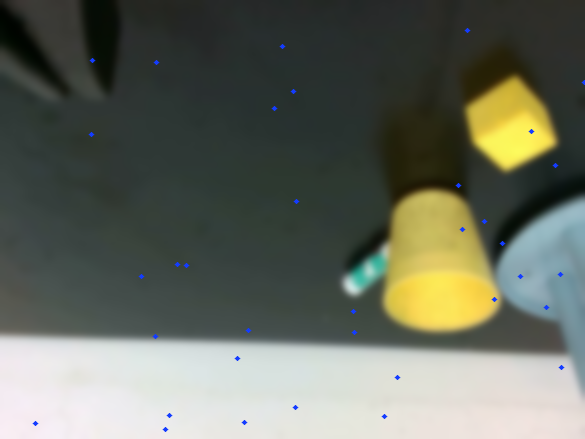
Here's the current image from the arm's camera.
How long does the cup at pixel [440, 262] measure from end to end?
10.2 cm

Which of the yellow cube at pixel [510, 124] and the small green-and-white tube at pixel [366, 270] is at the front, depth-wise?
the yellow cube

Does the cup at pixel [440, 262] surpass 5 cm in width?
yes

